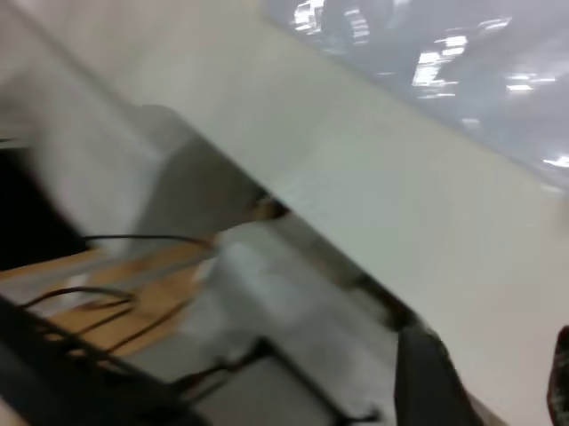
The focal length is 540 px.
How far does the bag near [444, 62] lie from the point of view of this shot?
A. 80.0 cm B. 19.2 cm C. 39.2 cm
C.
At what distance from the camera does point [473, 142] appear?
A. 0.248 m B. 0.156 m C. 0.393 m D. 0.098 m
C.
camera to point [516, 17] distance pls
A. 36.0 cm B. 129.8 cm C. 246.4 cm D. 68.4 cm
A.
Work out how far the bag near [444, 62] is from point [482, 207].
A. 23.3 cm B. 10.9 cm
B.
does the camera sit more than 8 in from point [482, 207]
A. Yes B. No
A.
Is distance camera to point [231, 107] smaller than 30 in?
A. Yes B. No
A.
